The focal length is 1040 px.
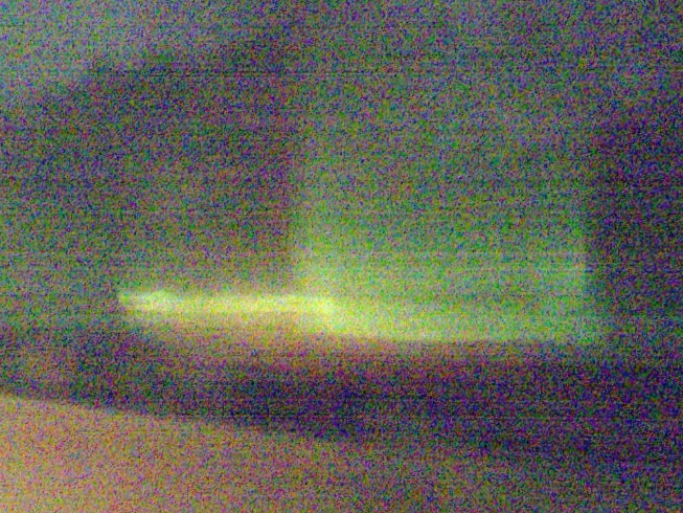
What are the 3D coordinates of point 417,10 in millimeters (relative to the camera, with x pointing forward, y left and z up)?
(4422, -313, 1002)

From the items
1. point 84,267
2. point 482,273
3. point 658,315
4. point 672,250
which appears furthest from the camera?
point 84,267

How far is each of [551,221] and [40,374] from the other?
23.4m

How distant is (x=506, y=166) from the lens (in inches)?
1206

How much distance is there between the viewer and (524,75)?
33758 mm

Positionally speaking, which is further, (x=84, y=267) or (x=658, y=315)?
(x=84, y=267)

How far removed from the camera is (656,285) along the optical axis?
94.5ft

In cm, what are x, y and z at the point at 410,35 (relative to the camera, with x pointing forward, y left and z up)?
(439, -28, 90)

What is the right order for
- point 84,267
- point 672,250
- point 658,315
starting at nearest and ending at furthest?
1. point 658,315
2. point 672,250
3. point 84,267

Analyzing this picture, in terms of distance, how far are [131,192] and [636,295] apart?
20271 mm

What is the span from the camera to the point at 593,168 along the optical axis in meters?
29.4

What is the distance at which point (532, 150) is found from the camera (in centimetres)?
2982

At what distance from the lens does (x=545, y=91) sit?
33.8 m

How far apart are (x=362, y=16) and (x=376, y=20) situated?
0.50 meters

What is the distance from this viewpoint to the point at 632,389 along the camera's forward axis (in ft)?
16.3

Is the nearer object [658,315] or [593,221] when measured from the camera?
[658,315]

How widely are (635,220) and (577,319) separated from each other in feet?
12.2

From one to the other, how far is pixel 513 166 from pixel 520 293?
3.54m

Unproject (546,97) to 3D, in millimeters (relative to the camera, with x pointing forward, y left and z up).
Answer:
(33751, -6439, 4904)

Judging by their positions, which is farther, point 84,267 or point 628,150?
point 84,267

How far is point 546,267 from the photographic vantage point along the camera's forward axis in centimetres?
2970

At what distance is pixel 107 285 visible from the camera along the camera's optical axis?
41.3 meters

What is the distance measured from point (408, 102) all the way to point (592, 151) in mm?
26037
